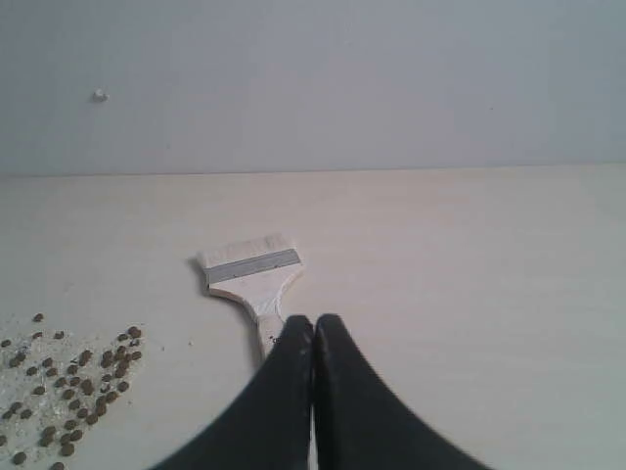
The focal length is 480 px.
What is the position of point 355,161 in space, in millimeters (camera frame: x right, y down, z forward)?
(62, -78, 678)

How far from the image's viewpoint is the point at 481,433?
0.313m

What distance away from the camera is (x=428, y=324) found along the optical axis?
0.402 m

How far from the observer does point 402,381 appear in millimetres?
354

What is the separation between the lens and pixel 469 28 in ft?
1.844

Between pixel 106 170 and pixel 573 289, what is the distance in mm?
661

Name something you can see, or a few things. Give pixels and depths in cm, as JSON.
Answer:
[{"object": "paint brush", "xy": [251, 273], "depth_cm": 48.5}, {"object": "table", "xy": [470, 294], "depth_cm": 43.0}]

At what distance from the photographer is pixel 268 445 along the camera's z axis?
0.218ft

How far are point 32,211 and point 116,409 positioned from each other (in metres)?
0.411

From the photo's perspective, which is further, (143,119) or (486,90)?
(143,119)

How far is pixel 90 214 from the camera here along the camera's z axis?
0.635 metres

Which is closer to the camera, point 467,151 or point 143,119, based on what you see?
point 467,151

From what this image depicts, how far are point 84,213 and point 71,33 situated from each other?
0.802 ft

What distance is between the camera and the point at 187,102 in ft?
2.225

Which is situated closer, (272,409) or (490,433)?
(272,409)

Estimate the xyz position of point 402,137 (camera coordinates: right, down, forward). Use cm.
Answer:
(12.2, -10.6, 64.7)

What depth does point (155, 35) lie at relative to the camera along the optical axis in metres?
0.636

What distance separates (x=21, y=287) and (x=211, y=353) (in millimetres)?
249
